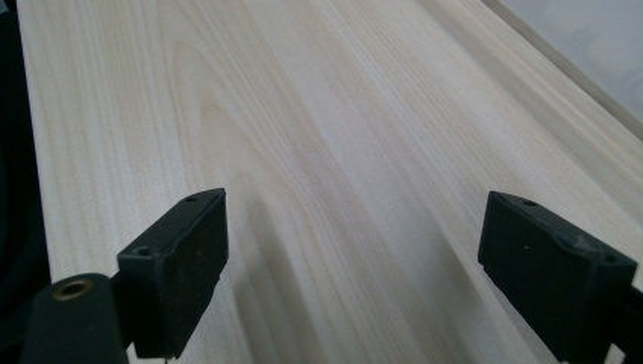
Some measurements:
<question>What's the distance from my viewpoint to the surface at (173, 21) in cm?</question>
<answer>around 16.6 centimetres</answer>
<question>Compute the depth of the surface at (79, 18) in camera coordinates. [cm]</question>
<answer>around 16.8 centimetres</answer>
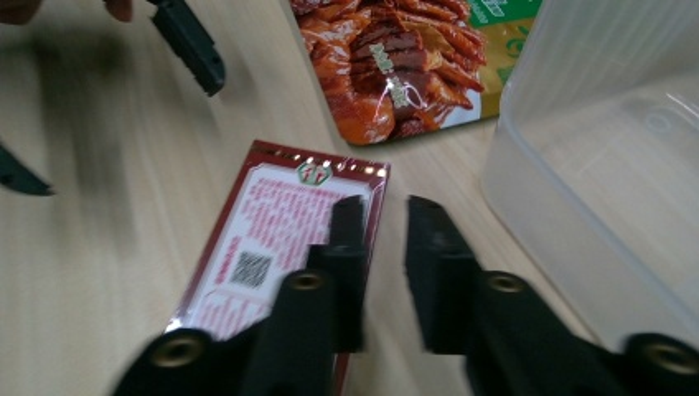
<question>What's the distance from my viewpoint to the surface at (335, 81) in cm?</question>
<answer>around 19.1 centimetres</answer>
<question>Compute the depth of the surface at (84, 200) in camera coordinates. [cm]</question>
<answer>around 16.3 centimetres</answer>
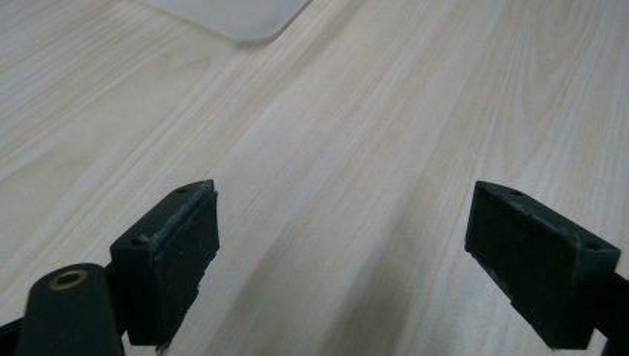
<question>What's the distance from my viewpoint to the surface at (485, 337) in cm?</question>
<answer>around 11.7 centimetres</answer>
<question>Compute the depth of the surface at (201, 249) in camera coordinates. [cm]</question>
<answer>around 8.0 centimetres</answer>
